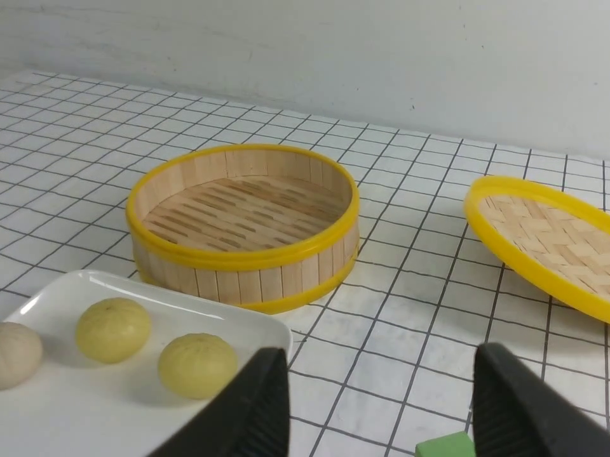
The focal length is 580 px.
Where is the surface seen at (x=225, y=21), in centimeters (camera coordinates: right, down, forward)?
(-11.8, -31.4, 89.7)

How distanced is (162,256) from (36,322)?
117 millimetres

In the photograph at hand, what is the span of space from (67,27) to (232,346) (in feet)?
2.611

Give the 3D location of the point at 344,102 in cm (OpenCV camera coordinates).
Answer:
(6.1, -19.3, 88.1)

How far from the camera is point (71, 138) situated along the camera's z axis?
2.826ft

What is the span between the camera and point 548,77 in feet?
2.405

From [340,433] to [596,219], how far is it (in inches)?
14.67

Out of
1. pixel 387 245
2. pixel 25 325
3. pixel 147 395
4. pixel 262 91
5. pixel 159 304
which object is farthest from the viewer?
pixel 262 91

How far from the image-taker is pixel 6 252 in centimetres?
61.5

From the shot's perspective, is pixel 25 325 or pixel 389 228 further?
pixel 389 228

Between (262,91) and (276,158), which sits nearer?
(276,158)

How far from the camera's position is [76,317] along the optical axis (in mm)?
512

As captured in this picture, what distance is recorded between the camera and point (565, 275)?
498mm

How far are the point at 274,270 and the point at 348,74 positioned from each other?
45.7cm

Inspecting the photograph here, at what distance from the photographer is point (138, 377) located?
45.1cm

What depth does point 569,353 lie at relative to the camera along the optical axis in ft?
1.499

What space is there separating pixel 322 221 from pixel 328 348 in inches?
6.26

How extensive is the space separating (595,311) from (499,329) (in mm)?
86

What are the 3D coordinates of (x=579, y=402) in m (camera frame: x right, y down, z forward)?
(0.205, 0.130, 0.415)

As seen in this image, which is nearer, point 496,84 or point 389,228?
point 389,228

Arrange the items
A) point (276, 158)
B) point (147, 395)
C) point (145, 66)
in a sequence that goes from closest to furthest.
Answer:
point (147, 395), point (276, 158), point (145, 66)

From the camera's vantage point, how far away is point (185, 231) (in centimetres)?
58.5

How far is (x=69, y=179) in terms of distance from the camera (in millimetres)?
749
